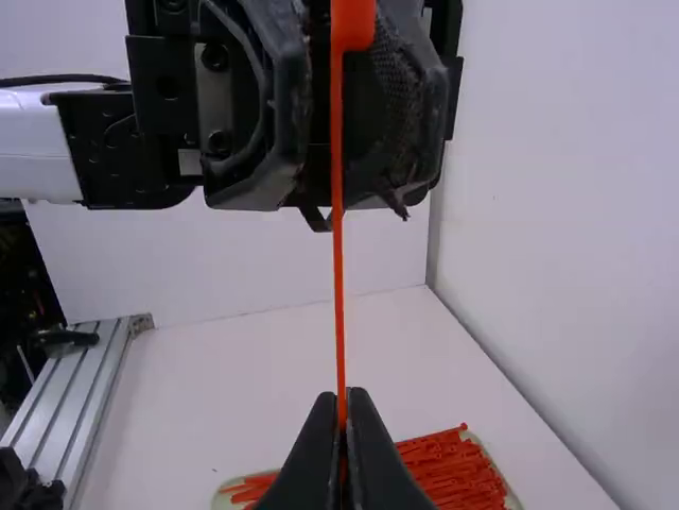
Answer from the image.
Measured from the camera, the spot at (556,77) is 55.7 cm away.
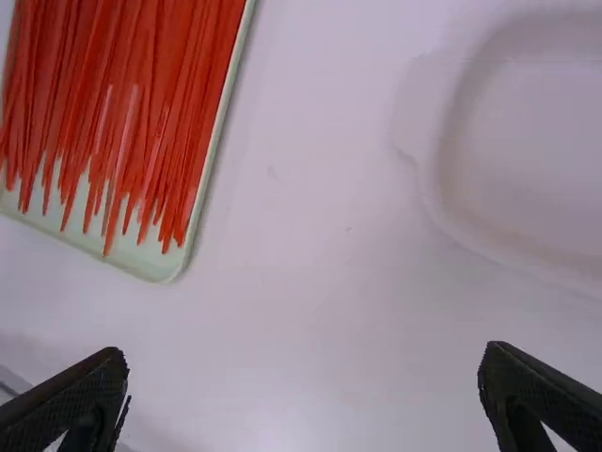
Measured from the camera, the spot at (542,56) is 22.2 cm away.
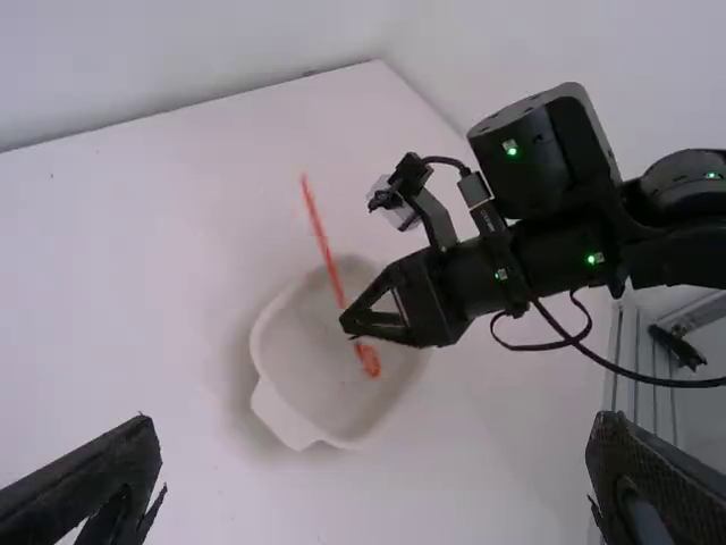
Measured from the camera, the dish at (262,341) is 37.7 cm away.
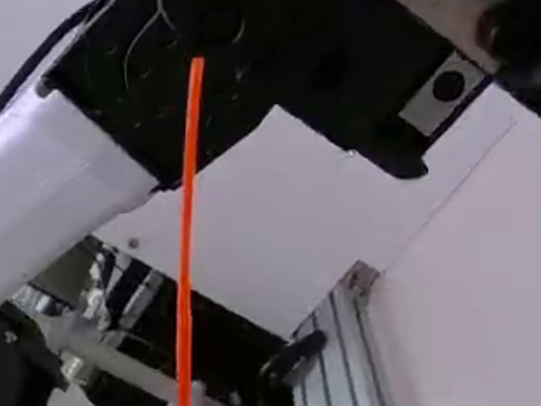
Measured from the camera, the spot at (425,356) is 73.3 cm away.
